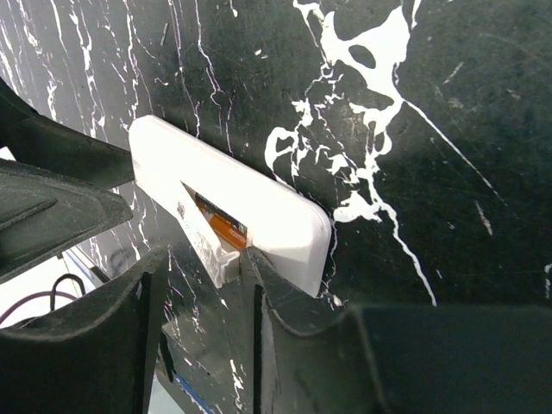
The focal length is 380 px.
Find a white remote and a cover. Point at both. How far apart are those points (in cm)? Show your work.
White remote: pixel (282, 220), depth ≈ 13.6 cm
Cover: pixel (203, 242), depth ≈ 15.9 cm
Offset across the image ≈ 3.1 cm
Depth offset = 15.9 - 13.6 = 2.3 cm
Total distance = sqrt(offset across the image^2 + depth offset^2) = sqrt(3.1^2 + 2.3^2) = 3.9 cm
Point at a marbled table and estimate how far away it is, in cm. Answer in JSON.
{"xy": [458, 129], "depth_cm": 9.4}
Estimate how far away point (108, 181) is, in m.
0.252
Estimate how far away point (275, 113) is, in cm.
14.2
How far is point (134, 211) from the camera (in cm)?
30.4
